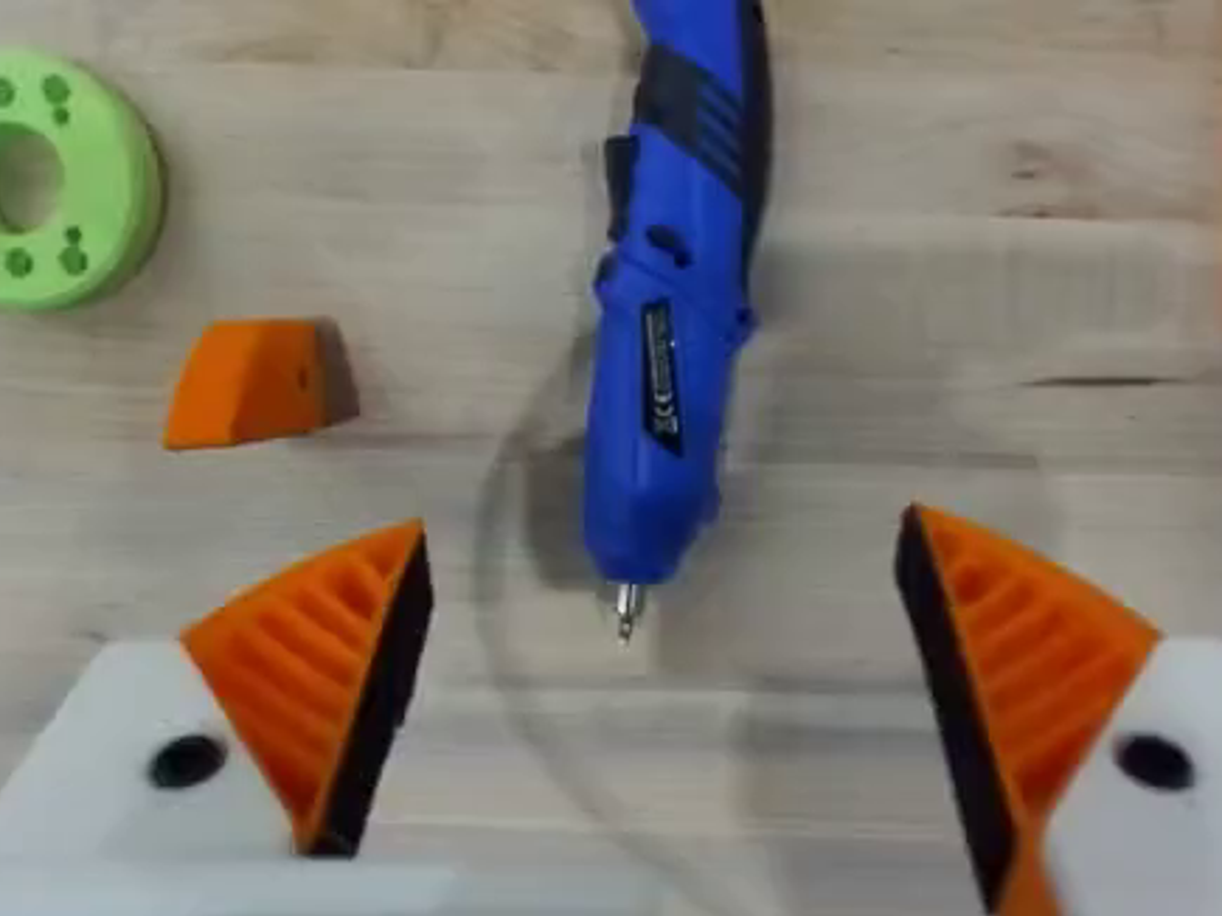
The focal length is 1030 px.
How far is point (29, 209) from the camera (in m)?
0.37
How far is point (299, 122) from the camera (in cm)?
36.9
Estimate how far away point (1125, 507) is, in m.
0.38
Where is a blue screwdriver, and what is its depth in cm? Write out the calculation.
Location: (689, 164)
Edges: (603, 316), (754, 325)
Span in the image = sqrt((754 - 603)^2 + (325 - 316)^2) = 151 px
Physical span: about 5.2 cm
Depth = focal length * physical span / span in the image = 1030 * 5.2 / 151 = 35.5 cm
